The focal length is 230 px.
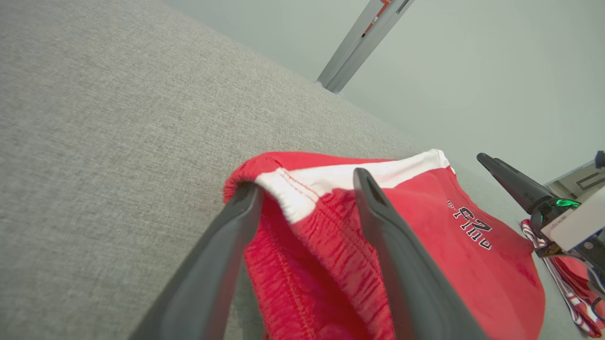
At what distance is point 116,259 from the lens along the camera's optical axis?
92 millimetres

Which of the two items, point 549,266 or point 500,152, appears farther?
point 500,152

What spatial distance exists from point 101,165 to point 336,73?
1.879 ft

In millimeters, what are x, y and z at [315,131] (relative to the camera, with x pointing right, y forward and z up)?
(12, 220, 29)

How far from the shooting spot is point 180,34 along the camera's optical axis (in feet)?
0.688

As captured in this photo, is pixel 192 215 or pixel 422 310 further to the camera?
pixel 192 215

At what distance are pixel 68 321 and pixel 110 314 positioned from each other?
1.3 cm

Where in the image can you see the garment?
(426, 245)

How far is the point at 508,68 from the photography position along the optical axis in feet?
1.867

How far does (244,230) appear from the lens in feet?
0.248

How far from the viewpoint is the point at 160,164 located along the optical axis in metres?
0.125

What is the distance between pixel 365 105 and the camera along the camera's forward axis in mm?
665

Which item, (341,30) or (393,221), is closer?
(393,221)

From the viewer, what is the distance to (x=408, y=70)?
0.584m

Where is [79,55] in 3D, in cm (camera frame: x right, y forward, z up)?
(-14.5, 14.0, 6.8)

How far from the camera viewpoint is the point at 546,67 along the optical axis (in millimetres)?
561

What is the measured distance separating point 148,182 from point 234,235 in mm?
76

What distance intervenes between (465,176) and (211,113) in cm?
42.0
